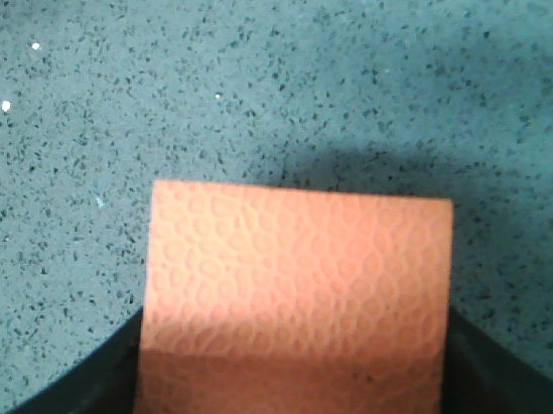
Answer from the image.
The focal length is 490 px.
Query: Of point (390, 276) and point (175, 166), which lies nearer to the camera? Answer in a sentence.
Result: The closer one is point (390, 276).
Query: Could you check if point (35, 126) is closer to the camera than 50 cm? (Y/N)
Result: Y
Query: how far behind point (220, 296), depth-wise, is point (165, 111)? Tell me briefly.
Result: 9.3 cm.
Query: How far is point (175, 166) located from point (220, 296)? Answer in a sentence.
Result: The distance is about 10.0 cm.
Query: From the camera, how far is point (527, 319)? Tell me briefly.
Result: 16.1 cm or so.
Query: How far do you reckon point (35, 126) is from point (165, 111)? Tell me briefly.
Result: Just about 5.5 cm.
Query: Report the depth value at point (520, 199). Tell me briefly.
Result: Maybe 16.4 cm.
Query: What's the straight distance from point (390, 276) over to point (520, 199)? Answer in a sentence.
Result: The distance is about 9.1 cm.
